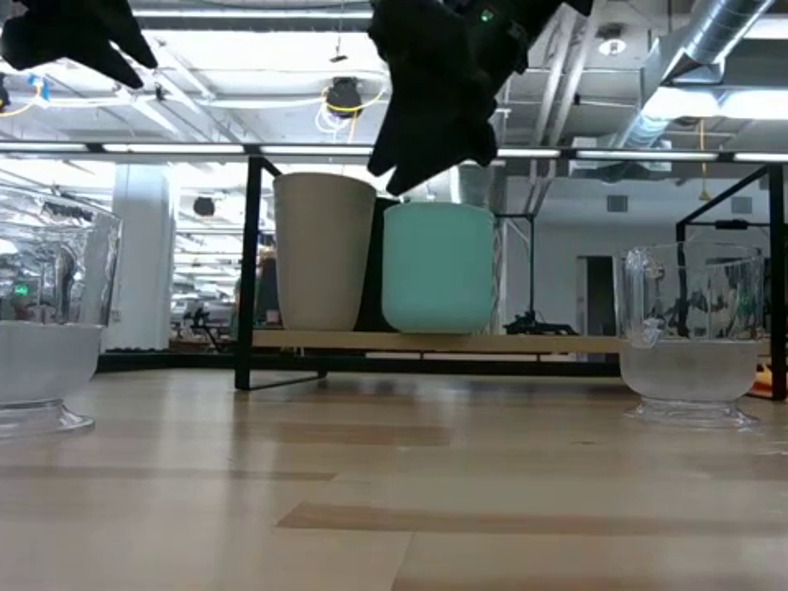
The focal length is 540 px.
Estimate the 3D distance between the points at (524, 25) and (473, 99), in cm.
6.7
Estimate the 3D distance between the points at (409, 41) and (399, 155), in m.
0.099
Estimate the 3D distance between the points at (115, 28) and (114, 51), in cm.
4.7
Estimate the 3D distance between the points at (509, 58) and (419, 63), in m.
0.079
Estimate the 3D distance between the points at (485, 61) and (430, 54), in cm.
5.2
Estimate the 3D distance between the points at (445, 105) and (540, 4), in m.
0.114
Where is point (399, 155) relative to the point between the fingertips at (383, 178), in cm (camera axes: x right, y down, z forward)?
1.6, -1.0, -2.7
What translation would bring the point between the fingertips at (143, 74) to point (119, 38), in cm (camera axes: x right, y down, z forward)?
0.0, -1.7, -3.3
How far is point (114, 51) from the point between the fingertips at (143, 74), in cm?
3.7
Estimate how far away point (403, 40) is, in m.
0.409
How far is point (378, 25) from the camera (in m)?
0.395
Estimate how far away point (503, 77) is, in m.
0.402
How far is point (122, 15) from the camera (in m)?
0.450
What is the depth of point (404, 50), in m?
0.423
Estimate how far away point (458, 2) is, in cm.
39.0
